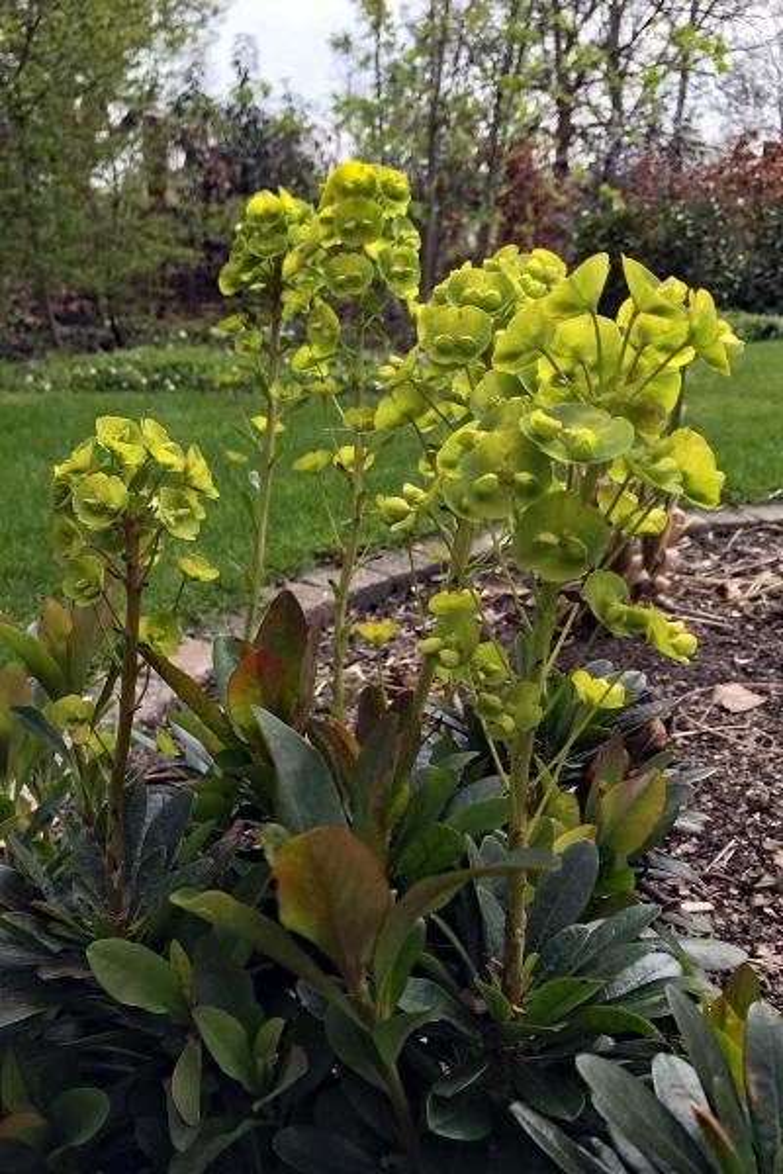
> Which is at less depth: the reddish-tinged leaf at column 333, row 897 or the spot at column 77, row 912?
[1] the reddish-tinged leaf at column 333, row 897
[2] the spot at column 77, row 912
1
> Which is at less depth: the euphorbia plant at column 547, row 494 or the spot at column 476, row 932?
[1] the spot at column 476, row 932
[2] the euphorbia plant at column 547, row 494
2
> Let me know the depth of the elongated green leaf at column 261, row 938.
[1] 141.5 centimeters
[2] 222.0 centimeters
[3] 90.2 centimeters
3
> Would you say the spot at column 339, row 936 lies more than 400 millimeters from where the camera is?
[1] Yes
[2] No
1
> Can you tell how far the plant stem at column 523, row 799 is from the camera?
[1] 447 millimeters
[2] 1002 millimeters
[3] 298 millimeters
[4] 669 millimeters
2
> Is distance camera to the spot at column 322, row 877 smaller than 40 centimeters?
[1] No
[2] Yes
1
